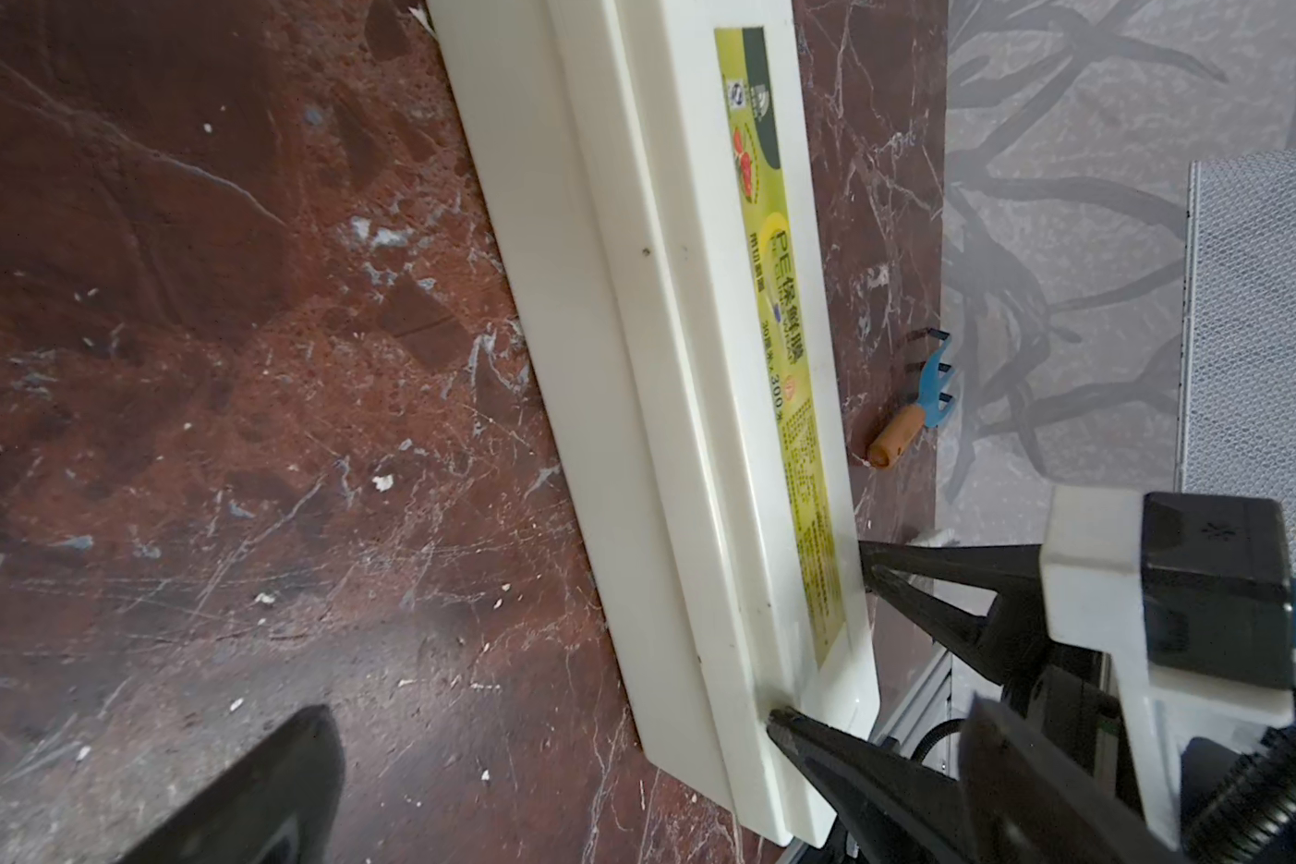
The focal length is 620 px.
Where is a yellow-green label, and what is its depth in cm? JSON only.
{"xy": [739, 41], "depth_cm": 17.6}
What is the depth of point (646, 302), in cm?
18.4
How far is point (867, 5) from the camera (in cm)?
48.1
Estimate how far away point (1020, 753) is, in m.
0.080
